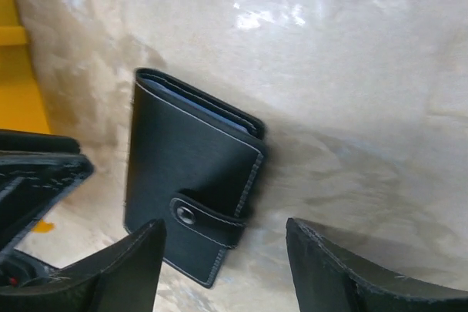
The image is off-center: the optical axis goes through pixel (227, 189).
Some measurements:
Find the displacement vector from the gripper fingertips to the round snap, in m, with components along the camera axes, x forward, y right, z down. (0.008, -0.020, -0.004)
